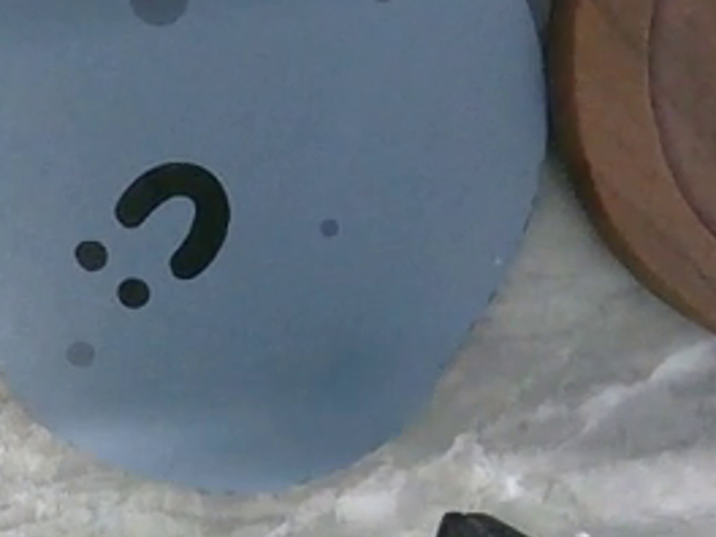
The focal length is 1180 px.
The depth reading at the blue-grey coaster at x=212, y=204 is 15.3 cm.
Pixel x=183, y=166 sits 15.1 cm from the camera.
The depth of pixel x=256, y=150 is 15.2 cm.
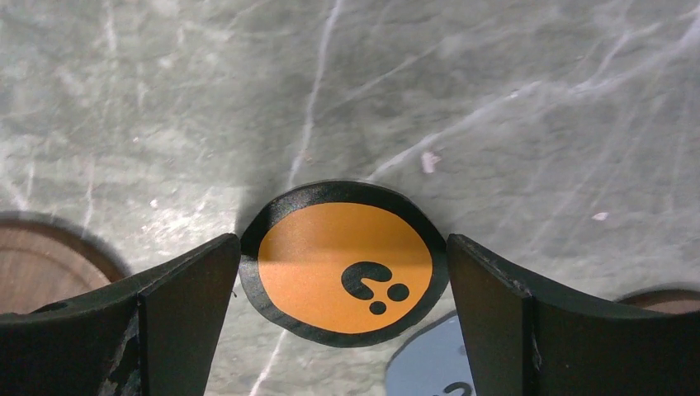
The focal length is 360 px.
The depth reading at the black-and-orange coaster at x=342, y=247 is 15.2 cm.
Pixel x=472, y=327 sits 11.5 cm from the camera.
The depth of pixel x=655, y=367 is 4.9 cm.
